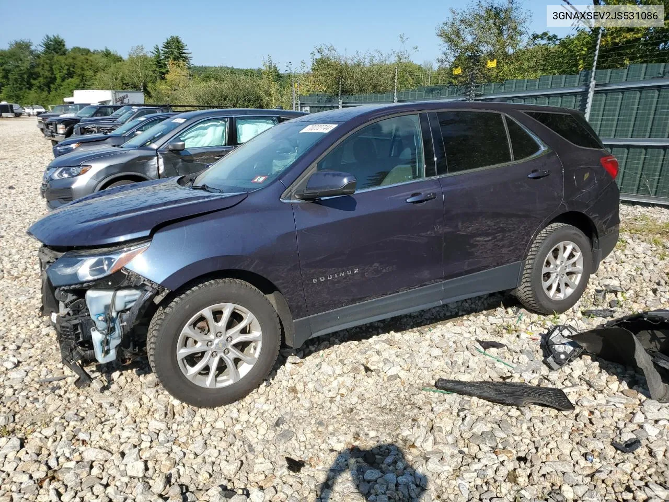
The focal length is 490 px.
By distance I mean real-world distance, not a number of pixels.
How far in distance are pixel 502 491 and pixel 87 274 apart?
2.58 meters

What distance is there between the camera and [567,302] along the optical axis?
175 inches

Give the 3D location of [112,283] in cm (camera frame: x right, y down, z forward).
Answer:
(-131, 19, 288)

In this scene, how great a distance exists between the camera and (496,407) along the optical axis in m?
3.18

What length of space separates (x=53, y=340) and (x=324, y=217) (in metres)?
2.62

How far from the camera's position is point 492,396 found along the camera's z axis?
3.25m

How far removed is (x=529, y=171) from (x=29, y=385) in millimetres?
4184

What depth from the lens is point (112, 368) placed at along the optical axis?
3.63 m

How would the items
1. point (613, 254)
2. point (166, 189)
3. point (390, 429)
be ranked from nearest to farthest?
point (390, 429) → point (166, 189) → point (613, 254)

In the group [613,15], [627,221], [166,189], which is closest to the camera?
[166,189]

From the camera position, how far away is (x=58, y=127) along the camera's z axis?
1933cm

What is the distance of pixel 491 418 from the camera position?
3072mm

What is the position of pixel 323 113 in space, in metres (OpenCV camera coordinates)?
(-0.10, -1.20, 4.27)

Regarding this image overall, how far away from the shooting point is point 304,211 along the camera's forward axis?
327cm

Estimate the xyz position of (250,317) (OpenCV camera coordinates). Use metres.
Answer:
(-0.54, 0.43, 3.16)

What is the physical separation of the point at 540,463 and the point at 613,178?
3.08 m

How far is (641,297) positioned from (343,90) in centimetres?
2369

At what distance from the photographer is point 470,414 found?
310 centimetres

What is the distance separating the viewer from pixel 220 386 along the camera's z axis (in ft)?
10.4

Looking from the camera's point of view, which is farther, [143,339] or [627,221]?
[627,221]

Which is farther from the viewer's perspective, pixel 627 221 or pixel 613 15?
pixel 613 15

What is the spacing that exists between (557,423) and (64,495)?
9.17ft

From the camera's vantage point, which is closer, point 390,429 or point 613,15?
point 390,429
